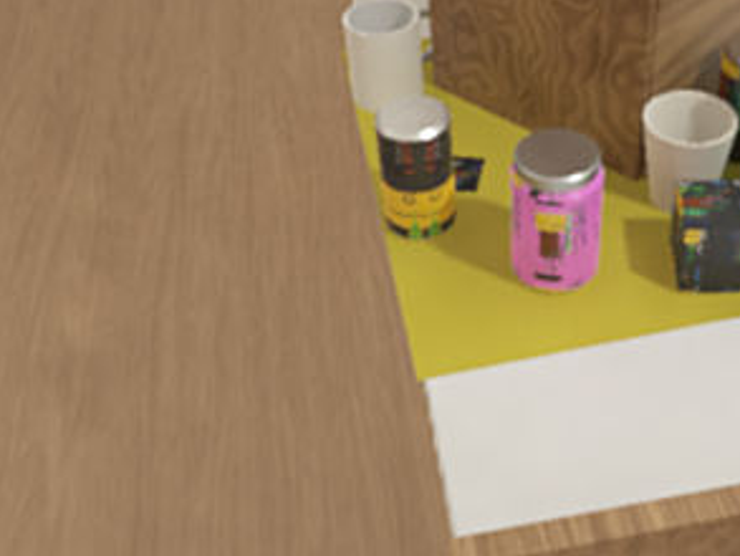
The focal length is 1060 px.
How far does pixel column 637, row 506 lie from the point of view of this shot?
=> 637 mm
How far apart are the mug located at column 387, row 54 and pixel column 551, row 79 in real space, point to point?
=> 175 mm
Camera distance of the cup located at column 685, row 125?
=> 966 mm
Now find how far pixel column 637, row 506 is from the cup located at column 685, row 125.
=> 452 mm
